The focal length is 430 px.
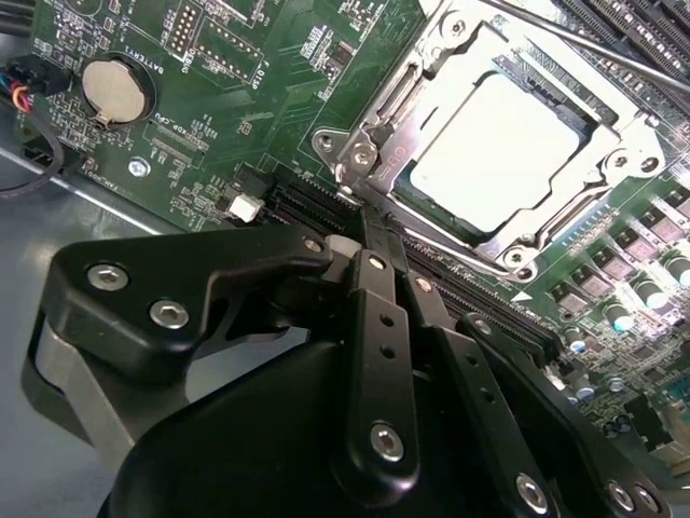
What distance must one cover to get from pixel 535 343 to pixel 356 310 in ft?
0.420

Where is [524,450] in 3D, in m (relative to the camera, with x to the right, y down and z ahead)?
(0.031, 0.033, 0.073)

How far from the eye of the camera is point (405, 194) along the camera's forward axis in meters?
0.151

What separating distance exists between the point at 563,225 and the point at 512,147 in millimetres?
38

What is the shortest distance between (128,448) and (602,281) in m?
0.165

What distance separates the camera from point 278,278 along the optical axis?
10.3 cm

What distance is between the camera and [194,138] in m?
0.149

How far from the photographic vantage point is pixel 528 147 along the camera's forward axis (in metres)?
0.135

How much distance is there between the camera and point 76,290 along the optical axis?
6.7 cm

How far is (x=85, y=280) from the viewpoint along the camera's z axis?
0.070 metres

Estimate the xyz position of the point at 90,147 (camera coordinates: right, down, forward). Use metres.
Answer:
(-0.091, -0.040, 0.153)

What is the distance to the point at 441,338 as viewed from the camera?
3.83 inches

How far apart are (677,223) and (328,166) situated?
12.7 cm

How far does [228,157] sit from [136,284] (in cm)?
8.8

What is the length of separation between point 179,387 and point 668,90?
0.513 feet

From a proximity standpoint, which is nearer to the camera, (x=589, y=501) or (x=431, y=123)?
(x=589, y=501)

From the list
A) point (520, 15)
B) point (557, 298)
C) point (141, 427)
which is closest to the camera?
point (141, 427)

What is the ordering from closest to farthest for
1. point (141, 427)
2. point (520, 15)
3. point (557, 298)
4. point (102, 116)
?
point (141, 427)
point (520, 15)
point (102, 116)
point (557, 298)

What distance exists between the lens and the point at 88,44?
134 mm

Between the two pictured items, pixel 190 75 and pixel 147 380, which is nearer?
pixel 147 380

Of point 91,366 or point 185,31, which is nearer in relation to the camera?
point 91,366

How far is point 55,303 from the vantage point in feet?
0.224

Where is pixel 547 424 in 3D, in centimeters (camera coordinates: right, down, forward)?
(4.4, 3.6, 9.2)
